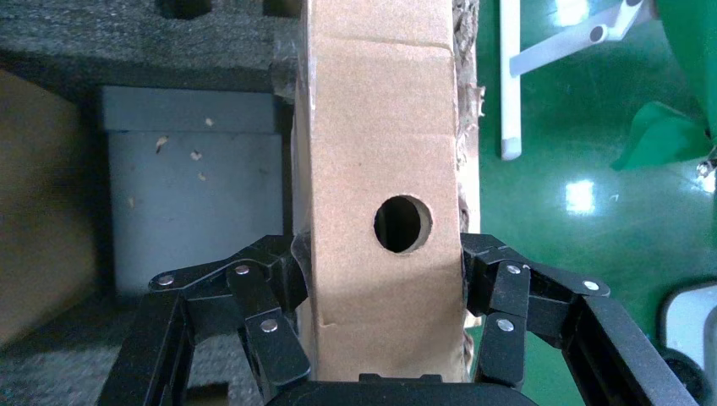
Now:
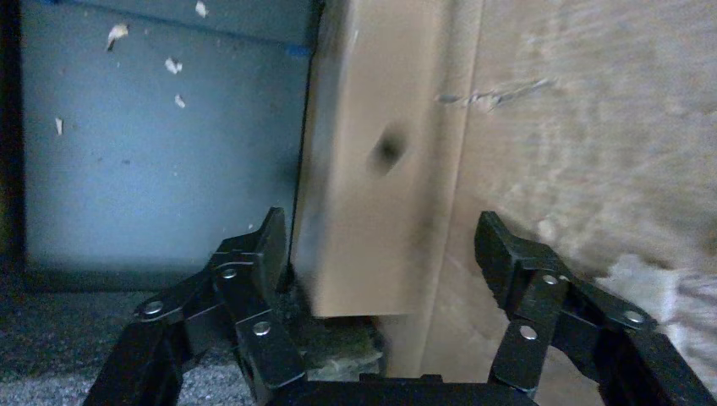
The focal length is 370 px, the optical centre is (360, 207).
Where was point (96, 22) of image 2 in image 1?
[149, 138]
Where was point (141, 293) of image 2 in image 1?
hidden
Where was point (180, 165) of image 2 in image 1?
[205, 217]
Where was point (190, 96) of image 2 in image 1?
[208, 172]
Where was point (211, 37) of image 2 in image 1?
[217, 135]
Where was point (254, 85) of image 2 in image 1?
[247, 159]
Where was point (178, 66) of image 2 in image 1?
[199, 155]
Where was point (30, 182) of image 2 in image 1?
[116, 239]
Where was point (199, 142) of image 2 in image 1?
[216, 201]
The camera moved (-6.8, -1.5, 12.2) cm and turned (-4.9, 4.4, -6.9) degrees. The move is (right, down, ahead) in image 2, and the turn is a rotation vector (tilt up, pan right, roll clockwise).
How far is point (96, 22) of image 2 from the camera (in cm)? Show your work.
Same point in image 1: (149, 138)
Lens distortion: small
Corrected for the turn = (149, 138) rotated by (4.9, -4.4, 6.9) degrees = (117, 72)
Parallax in y = 72 - 22 = 50 px
Pixels from centre = 72 - 207 = -135 px
Depth = (focal length * move down - pixels from centre * move ahead) / parallax = (370 * (-1.5) - (-135) * 12.2) / 50 = (-555 - (-1647)) / 50 = 1092 / 50 = 21.8 cm
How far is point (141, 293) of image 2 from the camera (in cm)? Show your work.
Same point in image 1: hidden, so can't triangulate
Depth ~ 26.5 cm
